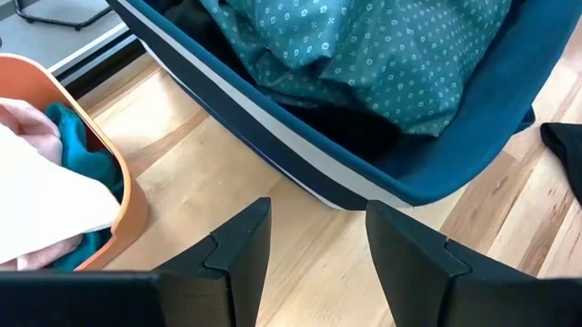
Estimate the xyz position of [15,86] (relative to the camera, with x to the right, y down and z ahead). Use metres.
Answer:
(-0.191, -0.055, 0.201)

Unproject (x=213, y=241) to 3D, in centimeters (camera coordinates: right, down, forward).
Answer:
(-2.0, 1.9, 7.2)

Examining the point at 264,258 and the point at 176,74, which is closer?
the point at 264,258

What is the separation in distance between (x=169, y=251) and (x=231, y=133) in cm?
11.5

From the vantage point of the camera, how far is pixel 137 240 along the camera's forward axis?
23.4cm

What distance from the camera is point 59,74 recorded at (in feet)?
0.85

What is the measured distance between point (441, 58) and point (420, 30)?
0.078 feet

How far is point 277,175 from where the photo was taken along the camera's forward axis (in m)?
0.27

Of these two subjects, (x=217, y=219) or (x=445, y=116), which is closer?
(x=445, y=116)

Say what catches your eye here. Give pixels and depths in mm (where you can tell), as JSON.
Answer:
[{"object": "orange basin", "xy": [136, 211]}, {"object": "teal-green dotted cloth", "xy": [391, 54], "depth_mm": 172}]

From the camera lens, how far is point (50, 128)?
19.4 centimetres

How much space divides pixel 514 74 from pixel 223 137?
226mm

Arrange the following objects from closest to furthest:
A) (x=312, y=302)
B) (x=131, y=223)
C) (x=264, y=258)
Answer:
1. (x=264, y=258)
2. (x=131, y=223)
3. (x=312, y=302)

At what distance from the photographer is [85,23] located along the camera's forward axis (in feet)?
4.15

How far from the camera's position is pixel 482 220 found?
0.27 metres

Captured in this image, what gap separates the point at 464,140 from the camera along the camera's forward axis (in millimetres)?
170

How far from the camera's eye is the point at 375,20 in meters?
0.17

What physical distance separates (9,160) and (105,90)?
0.439 ft
